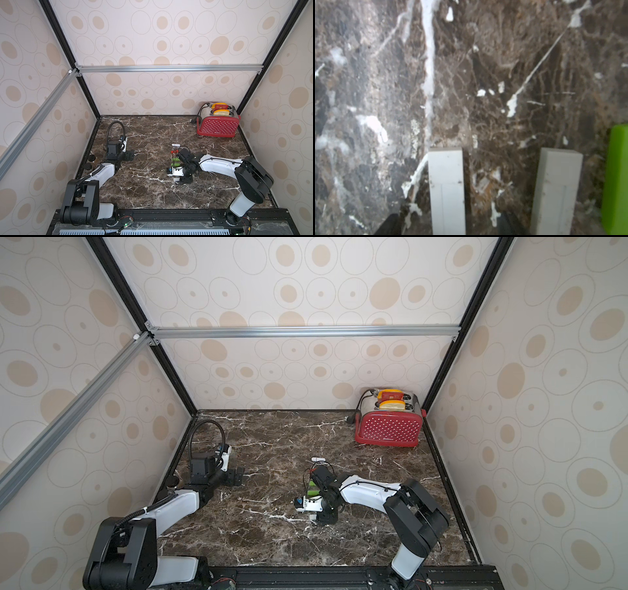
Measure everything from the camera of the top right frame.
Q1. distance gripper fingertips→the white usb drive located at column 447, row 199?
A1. 12 mm from the fingertips.

